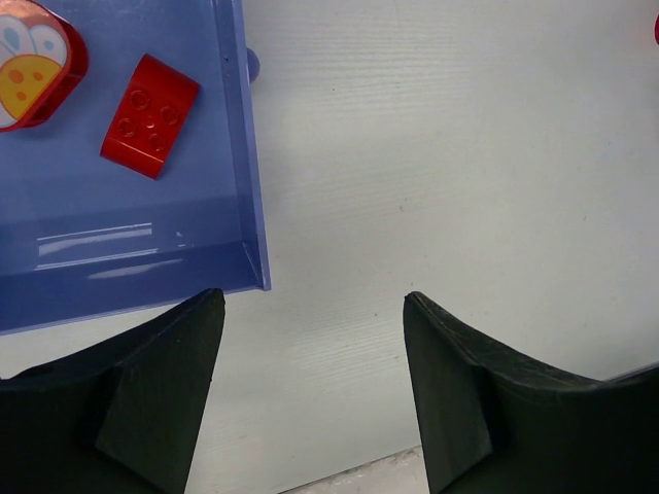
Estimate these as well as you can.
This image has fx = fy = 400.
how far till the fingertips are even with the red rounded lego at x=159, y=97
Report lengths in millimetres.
Looks like 113mm.
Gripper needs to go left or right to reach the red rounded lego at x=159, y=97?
Left, I think.
